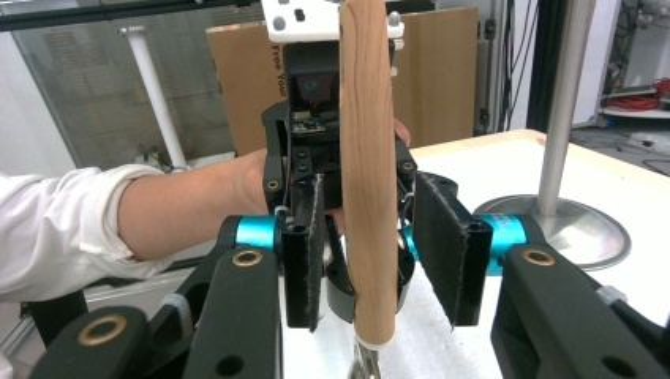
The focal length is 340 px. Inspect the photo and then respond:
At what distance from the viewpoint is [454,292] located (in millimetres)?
82

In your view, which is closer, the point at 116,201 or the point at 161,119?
the point at 116,201

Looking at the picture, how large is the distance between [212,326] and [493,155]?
59.2cm

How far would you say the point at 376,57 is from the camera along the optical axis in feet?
0.31

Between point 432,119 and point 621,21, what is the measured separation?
1.69m

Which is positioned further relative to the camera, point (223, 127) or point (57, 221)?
point (223, 127)

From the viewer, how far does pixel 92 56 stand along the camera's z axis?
6.321ft

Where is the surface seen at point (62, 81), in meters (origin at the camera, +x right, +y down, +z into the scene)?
(-1.552, -0.614, 1.941)

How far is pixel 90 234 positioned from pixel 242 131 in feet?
5.19

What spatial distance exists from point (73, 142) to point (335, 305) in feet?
8.34

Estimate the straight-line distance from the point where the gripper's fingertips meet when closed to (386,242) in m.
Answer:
0.01

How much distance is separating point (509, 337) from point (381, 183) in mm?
52

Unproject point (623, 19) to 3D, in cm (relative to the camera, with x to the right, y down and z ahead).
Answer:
(198.3, -116.5, 234.9)

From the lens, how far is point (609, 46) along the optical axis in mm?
2046

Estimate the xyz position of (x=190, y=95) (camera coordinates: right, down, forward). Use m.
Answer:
(-0.985, -0.638, 2.337)

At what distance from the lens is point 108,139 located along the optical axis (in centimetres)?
211.9

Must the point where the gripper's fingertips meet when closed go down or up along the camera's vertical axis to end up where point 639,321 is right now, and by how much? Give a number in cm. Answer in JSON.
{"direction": "down", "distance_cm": 1.7}

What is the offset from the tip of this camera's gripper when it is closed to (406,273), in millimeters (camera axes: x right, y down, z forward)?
(20, 28, 25)

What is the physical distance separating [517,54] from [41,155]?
2.54 m

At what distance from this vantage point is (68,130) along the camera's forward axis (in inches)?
80.63

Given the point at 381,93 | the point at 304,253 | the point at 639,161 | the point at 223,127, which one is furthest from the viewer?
the point at 223,127

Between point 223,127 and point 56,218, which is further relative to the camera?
point 223,127

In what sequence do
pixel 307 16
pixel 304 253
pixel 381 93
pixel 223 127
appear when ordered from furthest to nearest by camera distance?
pixel 223 127
pixel 307 16
pixel 381 93
pixel 304 253

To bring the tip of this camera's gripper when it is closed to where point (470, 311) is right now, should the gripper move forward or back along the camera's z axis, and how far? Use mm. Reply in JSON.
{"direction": "back", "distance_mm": 31}

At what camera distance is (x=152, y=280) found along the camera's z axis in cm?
136.5

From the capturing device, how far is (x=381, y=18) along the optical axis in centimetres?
9.4

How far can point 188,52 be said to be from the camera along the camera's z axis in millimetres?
2222
